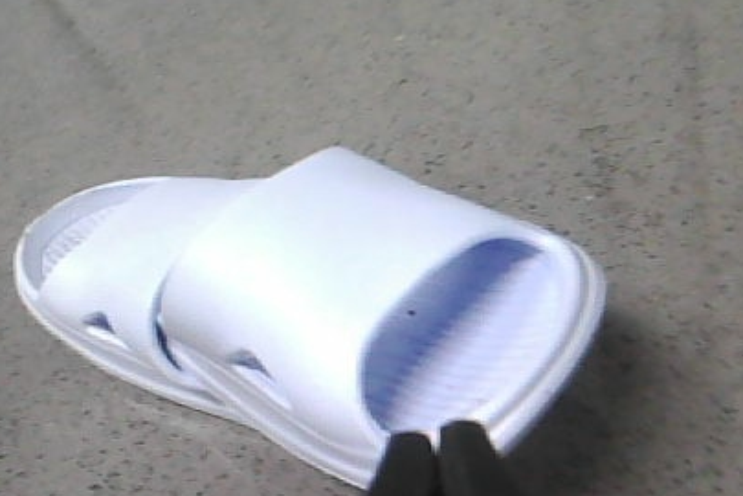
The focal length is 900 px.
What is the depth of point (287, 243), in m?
0.258
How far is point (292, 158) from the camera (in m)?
0.464
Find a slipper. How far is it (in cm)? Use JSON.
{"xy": [334, 305], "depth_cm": 24.0}
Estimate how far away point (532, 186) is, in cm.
39.5
